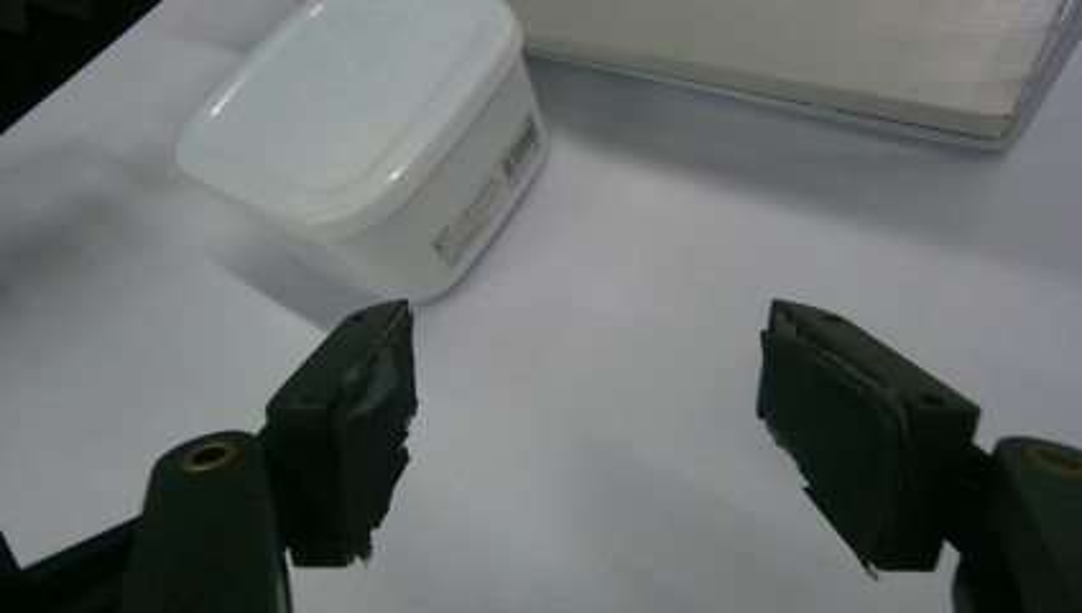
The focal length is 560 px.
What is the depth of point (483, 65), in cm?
18.6
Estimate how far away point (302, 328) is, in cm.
23.8
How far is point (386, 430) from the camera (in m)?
0.084
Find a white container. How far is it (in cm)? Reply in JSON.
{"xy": [381, 134], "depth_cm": 19.0}
